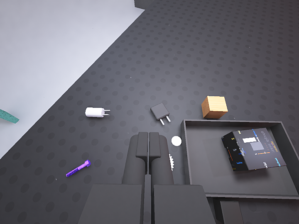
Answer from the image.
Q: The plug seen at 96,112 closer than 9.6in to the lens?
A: No.
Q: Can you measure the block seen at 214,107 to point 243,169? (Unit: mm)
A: 143mm.
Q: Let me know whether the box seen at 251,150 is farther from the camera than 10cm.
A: Yes.
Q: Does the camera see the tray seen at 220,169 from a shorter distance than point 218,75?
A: Yes.
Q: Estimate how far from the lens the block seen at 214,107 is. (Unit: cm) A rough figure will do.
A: 31cm.
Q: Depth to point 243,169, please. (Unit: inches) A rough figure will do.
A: 10in.
